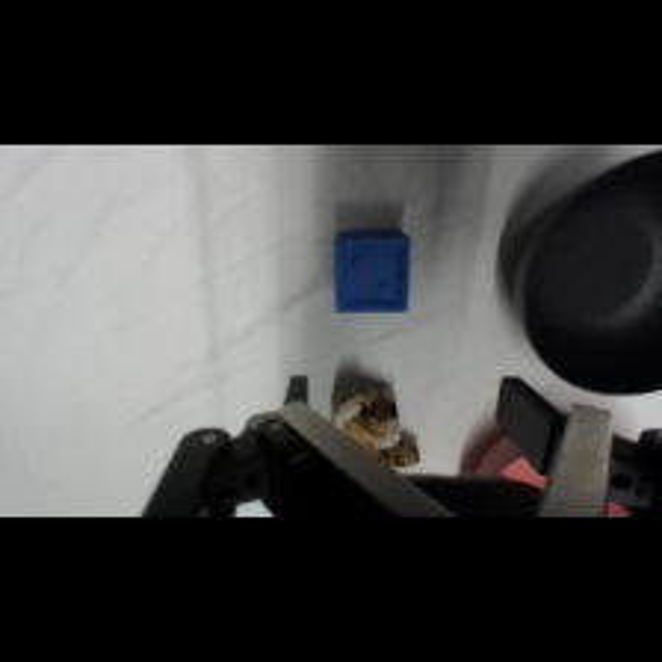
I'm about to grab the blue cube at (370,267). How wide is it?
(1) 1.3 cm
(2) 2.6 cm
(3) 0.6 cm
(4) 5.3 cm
4

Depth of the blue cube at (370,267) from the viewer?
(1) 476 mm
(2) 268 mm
2

